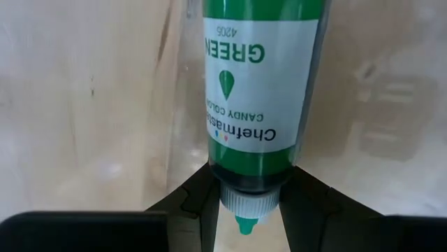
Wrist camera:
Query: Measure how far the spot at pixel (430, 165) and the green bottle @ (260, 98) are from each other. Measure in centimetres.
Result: Best guess: 8.9 centimetres.
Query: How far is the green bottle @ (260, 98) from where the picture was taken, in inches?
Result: Approximately 2.5 inches.
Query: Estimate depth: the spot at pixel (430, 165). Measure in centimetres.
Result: The camera is 9.7 centimetres from the spot at pixel (430, 165).
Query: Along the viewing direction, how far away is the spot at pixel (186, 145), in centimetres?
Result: The spot at pixel (186, 145) sits about 12.0 centimetres away.
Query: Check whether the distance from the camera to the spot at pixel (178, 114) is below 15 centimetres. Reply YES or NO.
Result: YES
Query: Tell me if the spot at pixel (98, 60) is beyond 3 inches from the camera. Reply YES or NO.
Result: YES
